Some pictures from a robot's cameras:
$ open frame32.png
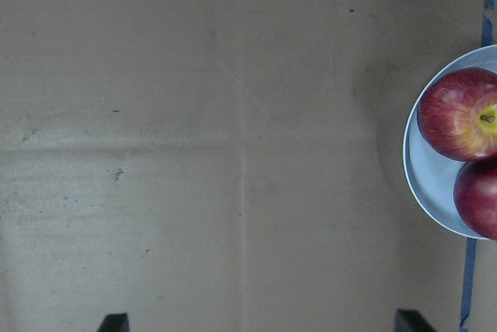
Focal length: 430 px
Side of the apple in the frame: right.
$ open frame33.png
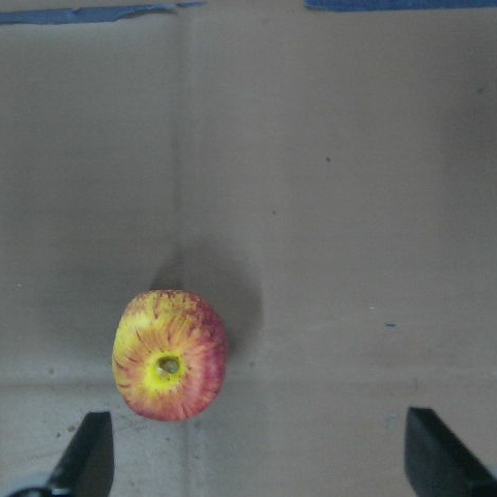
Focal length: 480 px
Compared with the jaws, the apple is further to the left in the image.
